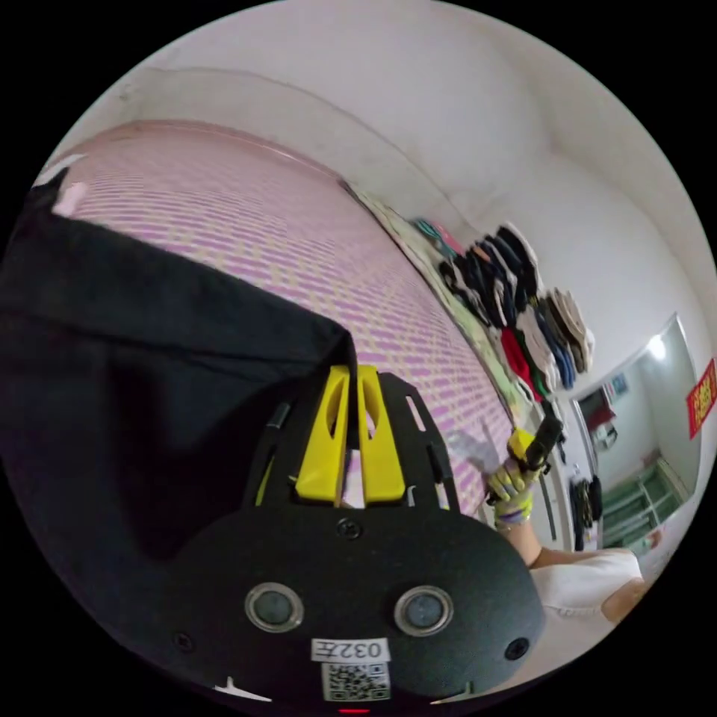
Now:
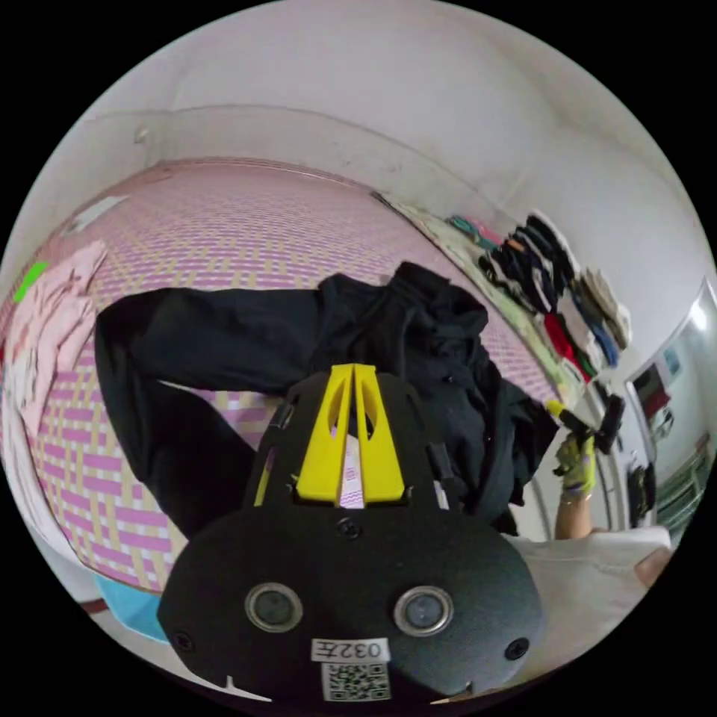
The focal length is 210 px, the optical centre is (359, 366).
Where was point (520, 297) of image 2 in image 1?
[478, 308]
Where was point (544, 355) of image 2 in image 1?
[497, 372]
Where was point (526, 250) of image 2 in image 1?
[492, 260]
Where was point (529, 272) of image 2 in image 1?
[491, 284]
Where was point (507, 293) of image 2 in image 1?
[465, 302]
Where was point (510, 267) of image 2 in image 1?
[472, 275]
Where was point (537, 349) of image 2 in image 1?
[491, 365]
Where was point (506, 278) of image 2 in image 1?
[465, 287]
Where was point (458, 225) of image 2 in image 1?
[422, 229]
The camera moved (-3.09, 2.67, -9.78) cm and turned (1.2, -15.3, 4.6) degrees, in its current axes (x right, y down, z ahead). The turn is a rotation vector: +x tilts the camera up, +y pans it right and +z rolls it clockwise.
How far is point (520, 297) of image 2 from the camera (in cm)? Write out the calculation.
Match in image 1: (478, 308)
Lens distortion: too large to triangulate
Estimated depth ≈ 79.9 cm
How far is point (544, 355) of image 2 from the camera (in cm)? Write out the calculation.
Match in image 1: (497, 372)
Lens distortion: too large to triangulate
Estimated depth ≈ 60.6 cm
